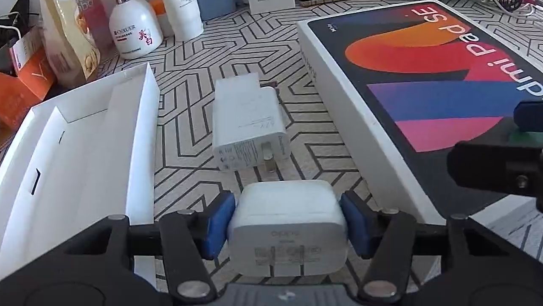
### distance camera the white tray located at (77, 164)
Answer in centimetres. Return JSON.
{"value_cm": 25.7}

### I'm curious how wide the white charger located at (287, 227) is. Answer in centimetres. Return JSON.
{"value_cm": 4.8}

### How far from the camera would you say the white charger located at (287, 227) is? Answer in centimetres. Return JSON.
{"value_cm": 11.9}

